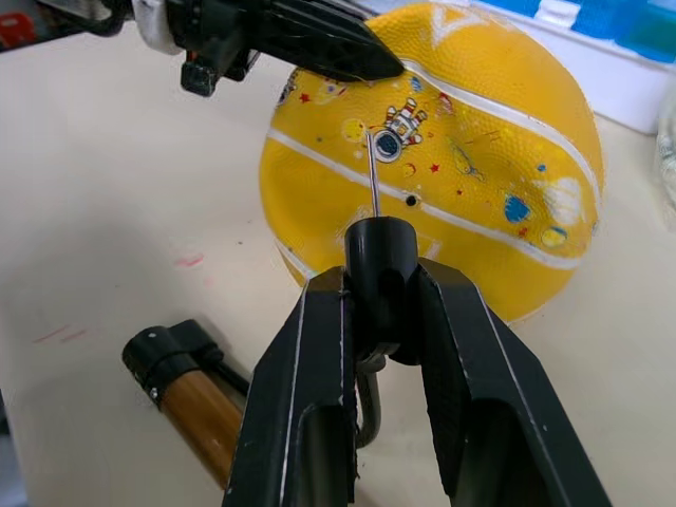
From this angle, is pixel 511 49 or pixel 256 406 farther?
pixel 511 49

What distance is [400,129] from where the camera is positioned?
8.27 inches

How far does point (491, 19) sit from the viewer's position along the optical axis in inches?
7.05

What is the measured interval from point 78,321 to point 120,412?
0.253 feet

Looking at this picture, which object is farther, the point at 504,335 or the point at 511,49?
the point at 511,49

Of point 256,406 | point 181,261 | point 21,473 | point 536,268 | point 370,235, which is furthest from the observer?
point 181,261

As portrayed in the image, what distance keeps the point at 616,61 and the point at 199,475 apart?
1.492 ft

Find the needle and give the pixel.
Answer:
[375,174]

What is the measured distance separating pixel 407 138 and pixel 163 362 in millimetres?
175

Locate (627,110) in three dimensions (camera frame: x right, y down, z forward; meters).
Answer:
(0.268, -0.129, 0.380)

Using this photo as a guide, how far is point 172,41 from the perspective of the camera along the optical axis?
7.52 inches

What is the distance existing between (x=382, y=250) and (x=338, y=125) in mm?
140

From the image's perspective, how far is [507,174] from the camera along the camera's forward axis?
18.4cm

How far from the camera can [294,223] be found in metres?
0.216

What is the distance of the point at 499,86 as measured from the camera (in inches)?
6.76

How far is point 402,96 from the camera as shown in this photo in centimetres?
20.4

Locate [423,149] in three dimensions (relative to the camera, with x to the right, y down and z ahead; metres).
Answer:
(0.043, -0.051, 0.209)

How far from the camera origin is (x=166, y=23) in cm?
18.4
